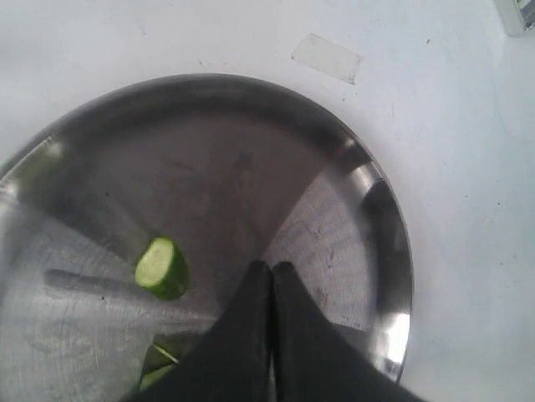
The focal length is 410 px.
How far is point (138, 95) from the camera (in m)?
0.196
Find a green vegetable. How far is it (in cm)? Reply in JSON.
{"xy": [162, 268], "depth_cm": 19.6}
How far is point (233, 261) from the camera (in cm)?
22.6
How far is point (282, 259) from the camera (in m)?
0.241
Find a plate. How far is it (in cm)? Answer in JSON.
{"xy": [252, 159], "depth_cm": 22.8}
